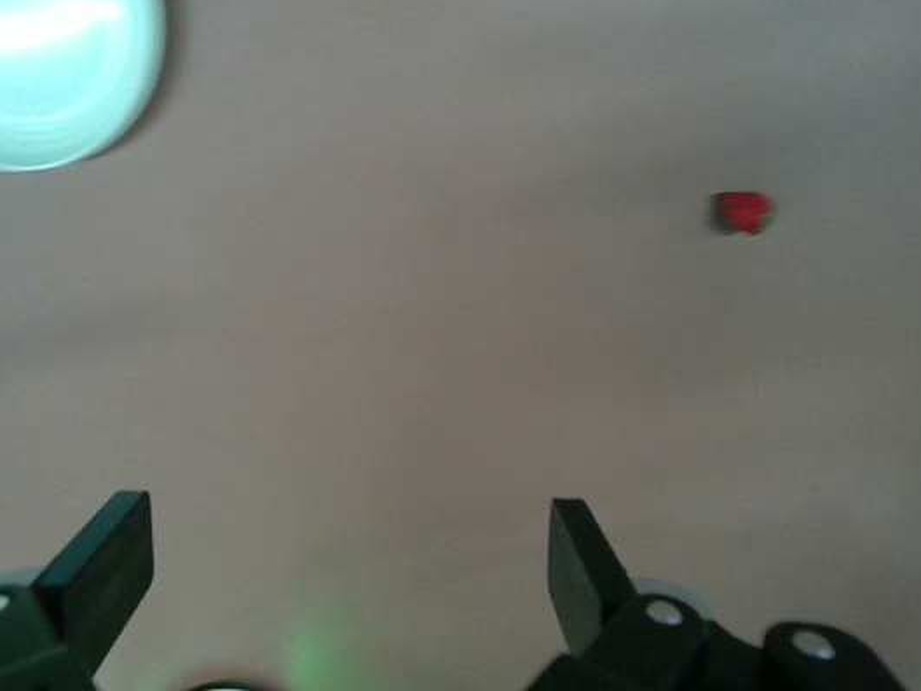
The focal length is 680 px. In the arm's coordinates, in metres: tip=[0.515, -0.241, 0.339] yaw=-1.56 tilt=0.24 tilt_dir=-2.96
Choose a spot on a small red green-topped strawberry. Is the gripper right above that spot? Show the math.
Small red green-topped strawberry: pixel (740, 210)
Where the gripper would land: (359, 215)
Offset right in the image ≈ 0.274 m
Offset up in the image ≈ 0.000 m
Image right, in the arm's axes = (cos(yaw), sin(yaw)) = (cos(-1.56), sin(-1.56)) = (0.011, -1.000)
Image up, in the arm's axes = (-sin(yaw), cos(yaw)) = (1.000, 0.011)
Move = offset right × image right + offset up × image up = 0.274 × (0.011, -1.000) + 0.000 × (1.000, 0.011) = (0.003, -0.274) m
New position = tip + move = (0.515, -0.241) + (0.003, -0.274) = (0.518, -0.515) m
Length of the move = √(0.003² + (-0.274)²) = 0.274 m
Lined up (within 0.02 m)? 0.274 ≥ 0.02, so no
